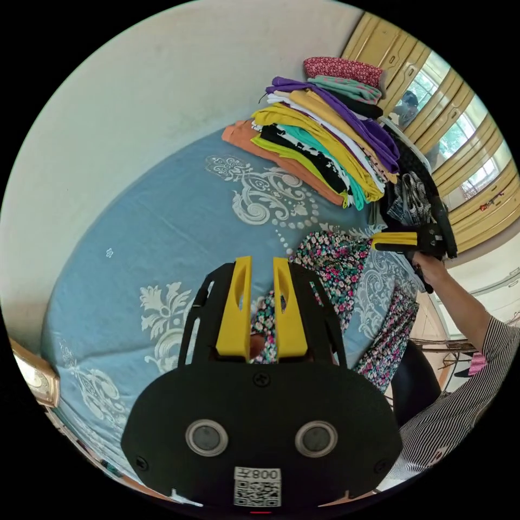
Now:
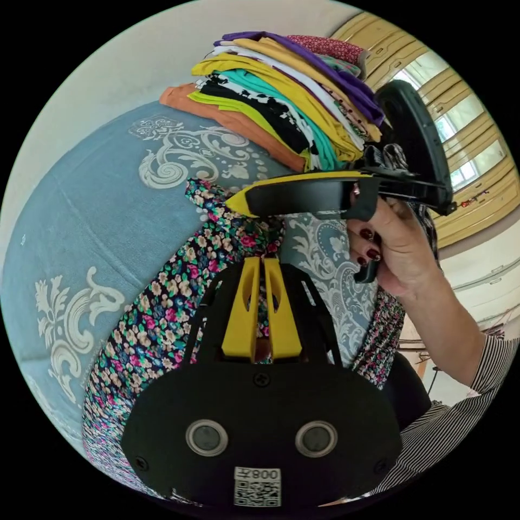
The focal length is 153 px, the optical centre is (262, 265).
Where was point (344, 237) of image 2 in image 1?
[370, 252]
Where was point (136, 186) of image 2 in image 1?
[235, 221]
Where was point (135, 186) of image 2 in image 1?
[235, 221]
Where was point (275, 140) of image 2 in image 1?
[322, 183]
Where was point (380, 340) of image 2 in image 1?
[395, 326]
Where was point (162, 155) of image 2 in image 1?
[246, 196]
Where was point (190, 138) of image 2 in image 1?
[261, 180]
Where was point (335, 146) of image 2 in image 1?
[364, 191]
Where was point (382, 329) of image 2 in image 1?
[397, 318]
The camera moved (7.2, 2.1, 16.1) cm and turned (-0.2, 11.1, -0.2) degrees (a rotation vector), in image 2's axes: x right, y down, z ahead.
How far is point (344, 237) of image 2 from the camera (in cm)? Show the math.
In image 1: (370, 252)
Lens distortion: too large to triangulate
Depth ≈ 31.0 cm
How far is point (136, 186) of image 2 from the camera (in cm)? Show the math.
In image 1: (235, 221)
Lens distortion: too large to triangulate
Depth ≈ 17.5 cm
